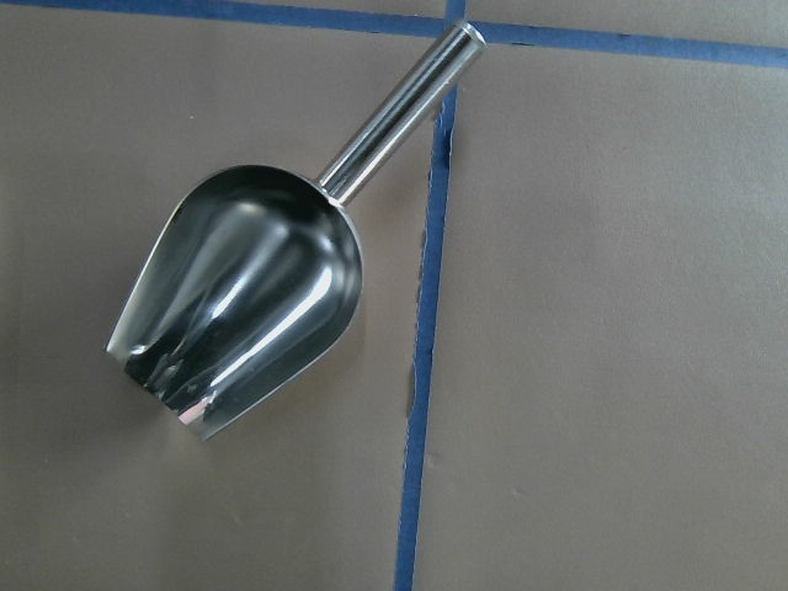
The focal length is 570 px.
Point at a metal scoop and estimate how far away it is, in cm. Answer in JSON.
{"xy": [248, 289], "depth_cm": 27.8}
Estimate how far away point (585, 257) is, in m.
0.30
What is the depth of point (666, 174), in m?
0.30
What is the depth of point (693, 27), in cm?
29.4
